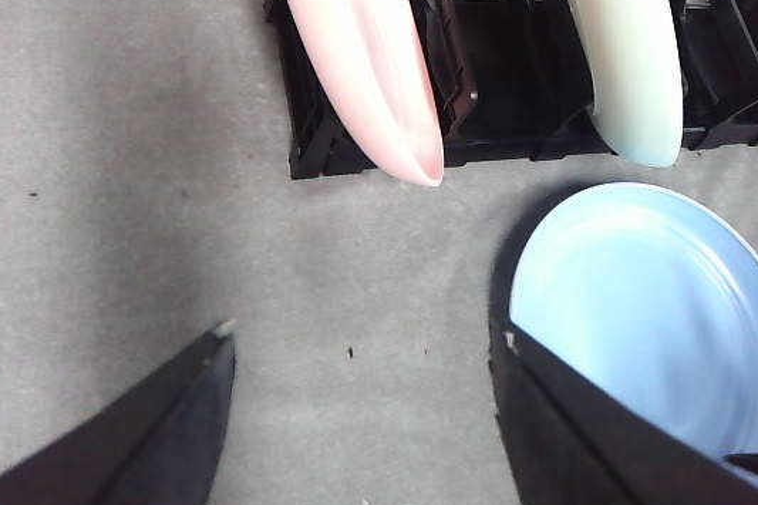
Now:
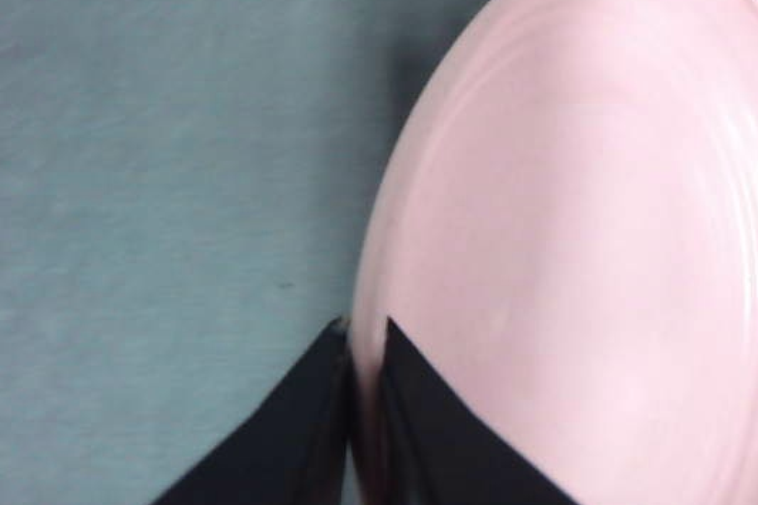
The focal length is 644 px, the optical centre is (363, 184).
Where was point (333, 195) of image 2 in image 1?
[90, 89]
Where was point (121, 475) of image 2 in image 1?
out of view
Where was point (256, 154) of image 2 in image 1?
out of view
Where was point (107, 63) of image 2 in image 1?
out of view
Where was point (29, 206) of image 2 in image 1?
out of view
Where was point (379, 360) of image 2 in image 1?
on the gripper
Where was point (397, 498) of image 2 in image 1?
on the gripper
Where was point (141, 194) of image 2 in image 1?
out of view
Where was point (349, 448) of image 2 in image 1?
on the gripper
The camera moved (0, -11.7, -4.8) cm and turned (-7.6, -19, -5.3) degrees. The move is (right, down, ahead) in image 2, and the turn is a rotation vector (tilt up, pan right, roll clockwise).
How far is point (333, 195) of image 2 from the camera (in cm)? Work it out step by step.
In image 1: (90, 89)
Lens distortion: small
Without the rotation = (90, 89) rotated by (7.6, 19, 5.3) degrees = (327, -5)
Disparity in y = -5 - 195 = -200 px
Pixels from centre = -5 - 184 = -189 px
Depth = (focal length × move down - pixels from centre × move ahead) / disparity = (644 × (-11.7) - (-189) × (-4.8)) / (-200) = (-7534.8 - 907.2) / (-200) = -8442 / (-200) = 42.2 cm
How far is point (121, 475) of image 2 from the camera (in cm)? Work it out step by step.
In image 1: out of view, so can't triangulate
Depth ≈ 38.2 cm
